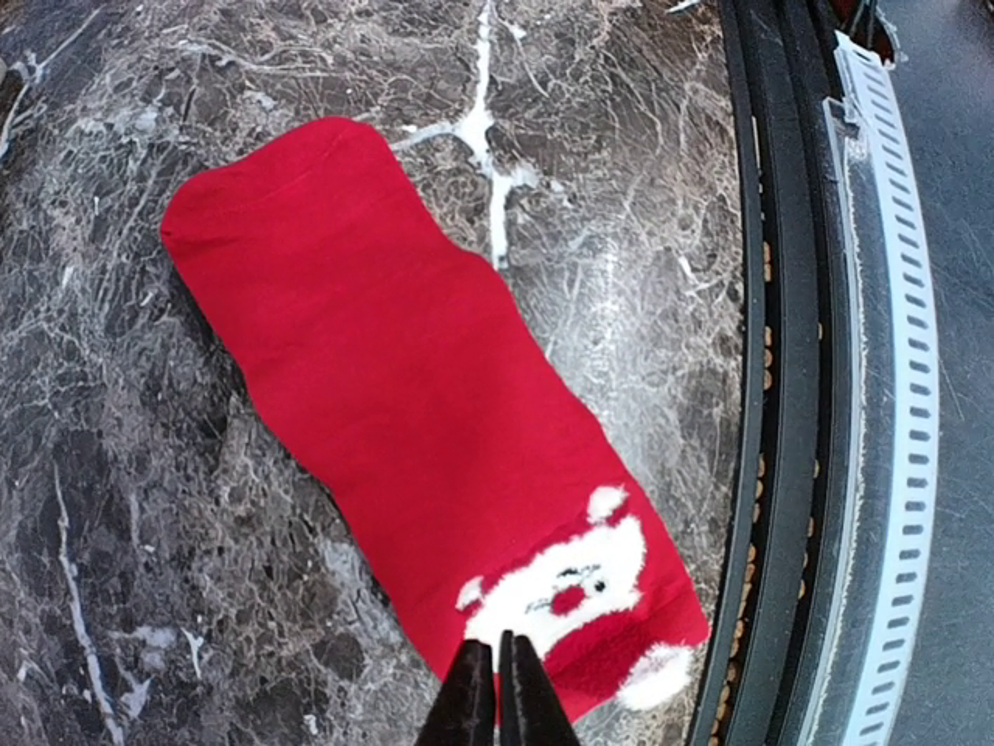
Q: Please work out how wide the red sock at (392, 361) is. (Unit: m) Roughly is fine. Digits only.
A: 0.07
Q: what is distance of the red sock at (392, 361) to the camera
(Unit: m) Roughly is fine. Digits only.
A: 0.15
